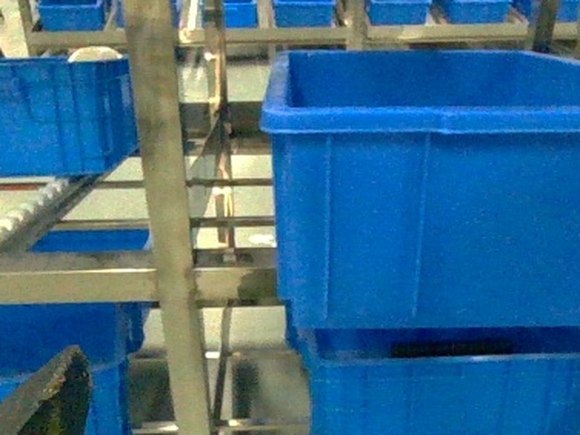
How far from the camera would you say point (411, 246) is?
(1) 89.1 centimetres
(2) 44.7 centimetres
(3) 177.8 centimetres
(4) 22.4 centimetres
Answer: 2
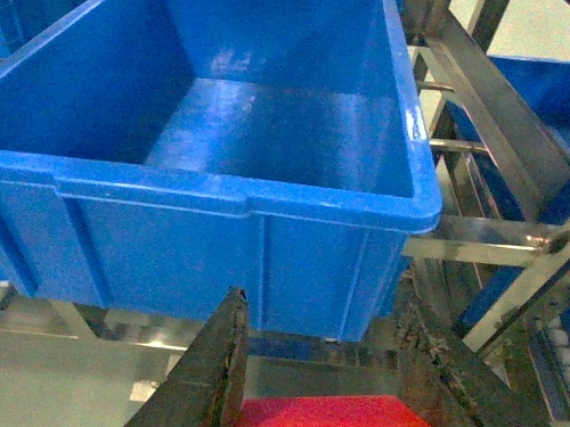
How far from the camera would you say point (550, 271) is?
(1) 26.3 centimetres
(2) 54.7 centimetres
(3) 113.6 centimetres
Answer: 2
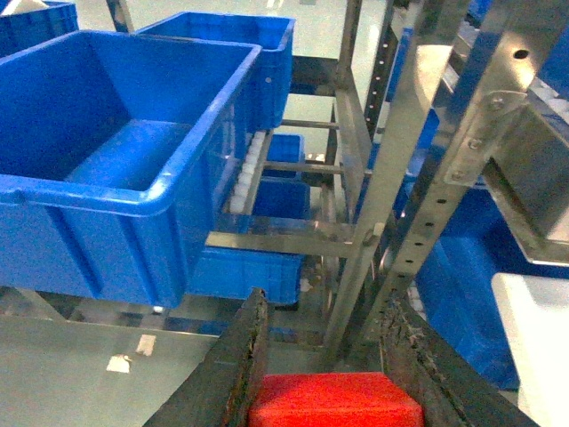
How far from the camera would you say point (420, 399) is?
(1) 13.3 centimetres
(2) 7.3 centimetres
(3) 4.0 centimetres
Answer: 2
